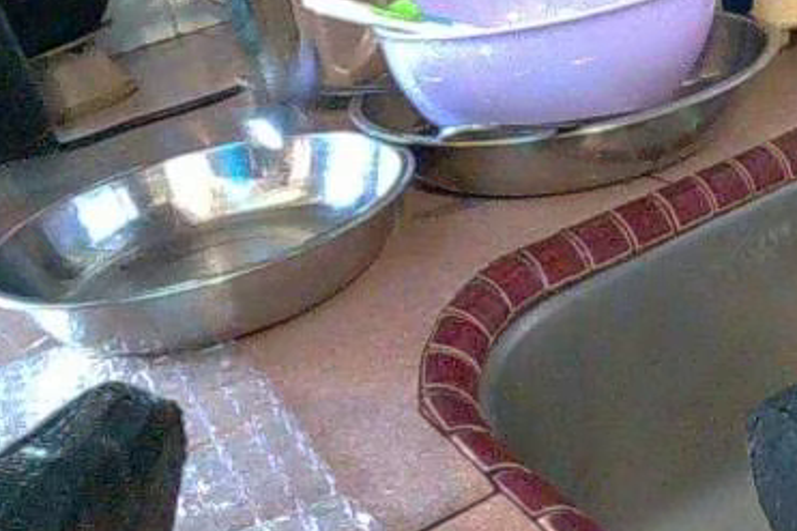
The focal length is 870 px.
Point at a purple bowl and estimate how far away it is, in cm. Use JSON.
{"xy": [602, 31], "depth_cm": 30.0}
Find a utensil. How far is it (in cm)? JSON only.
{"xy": [211, 246], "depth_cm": 35.6}
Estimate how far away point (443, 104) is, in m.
0.338
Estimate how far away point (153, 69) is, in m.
0.749
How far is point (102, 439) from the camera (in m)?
0.079
